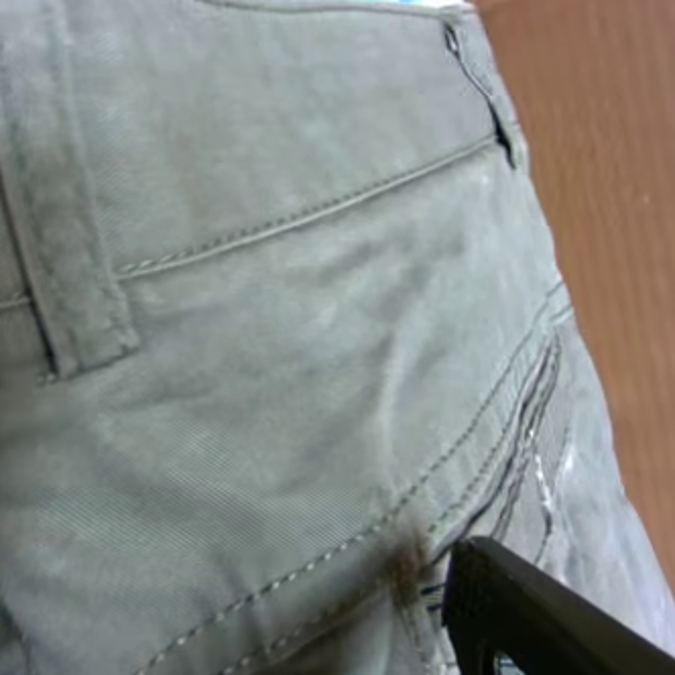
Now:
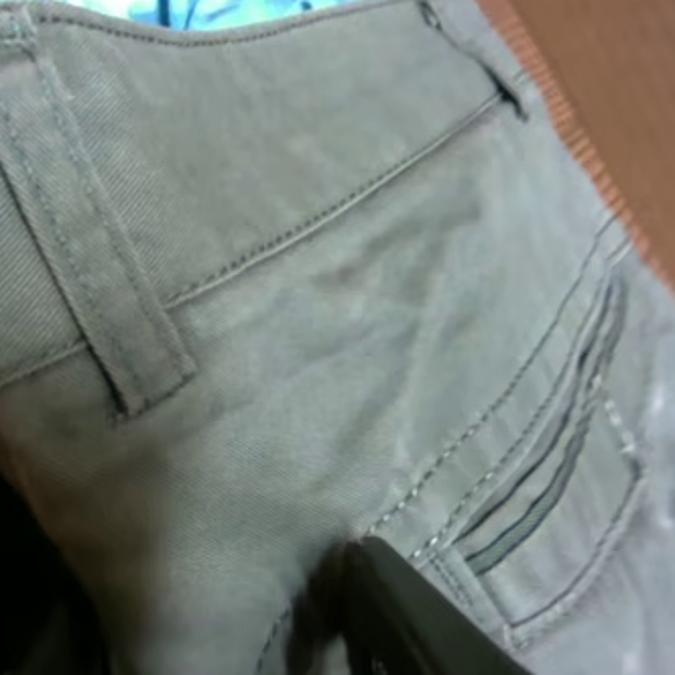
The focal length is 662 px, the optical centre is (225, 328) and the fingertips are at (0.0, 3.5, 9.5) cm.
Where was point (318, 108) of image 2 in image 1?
[340, 96]
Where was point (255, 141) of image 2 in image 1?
[268, 117]
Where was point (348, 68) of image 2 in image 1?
[376, 63]
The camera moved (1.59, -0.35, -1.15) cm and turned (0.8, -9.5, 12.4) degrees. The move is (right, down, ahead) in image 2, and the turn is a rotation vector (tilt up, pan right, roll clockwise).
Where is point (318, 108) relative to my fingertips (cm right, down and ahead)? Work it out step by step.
In image 1: (340, 96)
Lens distortion: small
Corrected for the turn = (340, 96) rotated by (-0.8, 9.5, -12.4) degrees = (401, 66)
Parallax in x = 401 - 318 = 83 px
Pixels from centre = 401 - 225 = 176 px
Depth = (focal length * move right - pixels from centre * move ahead) / parallax = (662 * 1.59 - 176 * (-1.15)) / 83 = (1052.58 - (-202.4)) / 83 = 1254.98 / 83 = 15.1 cm
Right of the camera = (x - centre x) * depth / focal length = (318 - 225) * 15.1 / 662 = 2.1 cm
Down from the camera = (y - centre y) * depth / focal length = (108 - 328) * 15.1 / 662 = -5.0 cm
From the fingertips = (right, down, depth) - fingertips = (2.1, -5.0, 15.1) - (0.0, 3.5, 9.5) = (2.1, -8.5, 5.6) cm
Between the fingers? no
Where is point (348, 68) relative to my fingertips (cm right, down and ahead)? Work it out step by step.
In image 1: (376, 63)
Lens distortion: small
Corrected for the turn = (376, 63) rotated by (-0.8, 9.5, -12.4) degrees = (431, 22)
Parallax in x = 431 - 348 = 83 px
Pixels from centre = 431 - 225 = 206 px
Depth = (focal length * move right - pixels from centre * move ahead) / parallax = (662 * 1.59 - 206 * (-1.15)) / 83 = (1052.58 - (-236.9)) / 83 = 1289.48 / 83 = 15.5 cm
Right of the camera = (x - centre x) * depth / focal length = (348 - 225) * 15.5 / 662 = 2.9 cm
Down from the camera = (y - centre y) * depth / focal length = (68 - 328) * 15.5 / 662 = -6.1 cm
From the fingertips = (right, down, depth) - fingertips = (2.9, -6.1, 15.5) - (0.0, 3.5, 9.5) = (2.9, -9.6, 6.0) cm
Between the fingers? no
